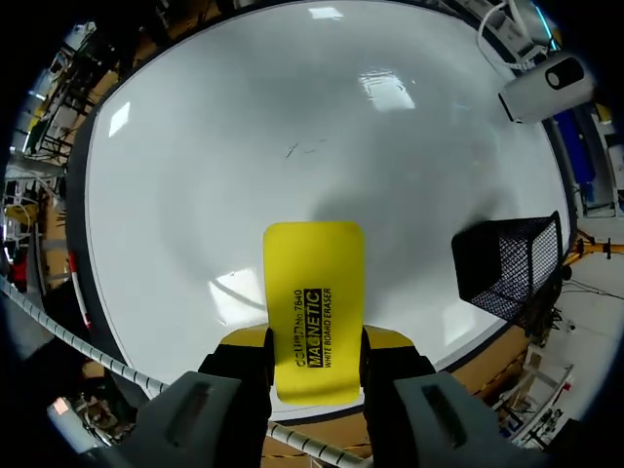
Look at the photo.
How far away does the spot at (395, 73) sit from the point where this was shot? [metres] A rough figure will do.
0.17 metres

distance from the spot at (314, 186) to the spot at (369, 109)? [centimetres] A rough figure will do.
10 centimetres

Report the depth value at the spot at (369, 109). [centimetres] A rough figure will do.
17 centimetres

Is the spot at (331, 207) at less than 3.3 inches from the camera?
no

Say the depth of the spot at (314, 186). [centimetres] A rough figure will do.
17 centimetres

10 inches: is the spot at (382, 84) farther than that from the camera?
no

